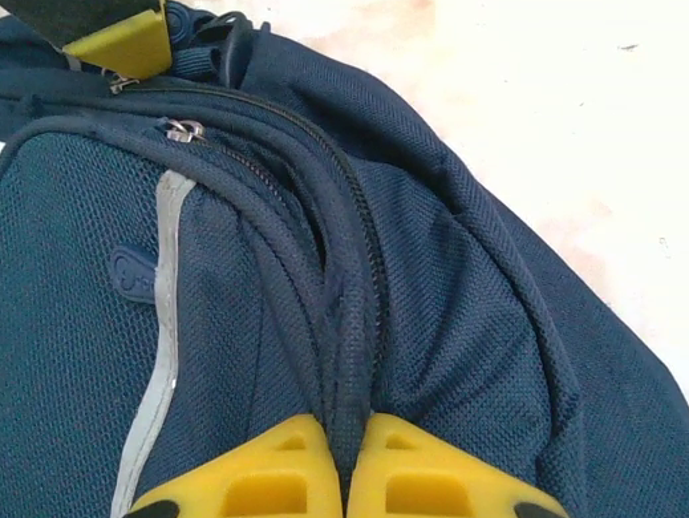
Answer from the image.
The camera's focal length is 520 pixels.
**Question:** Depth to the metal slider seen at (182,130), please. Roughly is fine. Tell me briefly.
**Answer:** It's 6in away.

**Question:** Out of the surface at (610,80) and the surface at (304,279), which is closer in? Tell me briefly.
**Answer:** The surface at (304,279) is closer.

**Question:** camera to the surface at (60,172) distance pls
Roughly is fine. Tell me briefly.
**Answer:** The camera is 6in from the surface at (60,172).

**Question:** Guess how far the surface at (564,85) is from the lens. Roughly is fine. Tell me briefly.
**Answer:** It's 8in away.

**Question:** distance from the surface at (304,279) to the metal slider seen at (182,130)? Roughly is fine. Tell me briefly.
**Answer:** I get 3in.

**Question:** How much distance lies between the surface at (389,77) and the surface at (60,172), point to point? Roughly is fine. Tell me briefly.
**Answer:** 5in or so.

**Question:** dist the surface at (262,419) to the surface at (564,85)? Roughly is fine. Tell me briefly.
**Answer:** Looks like 6in.

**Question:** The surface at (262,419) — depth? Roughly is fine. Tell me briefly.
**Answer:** That's 5in.

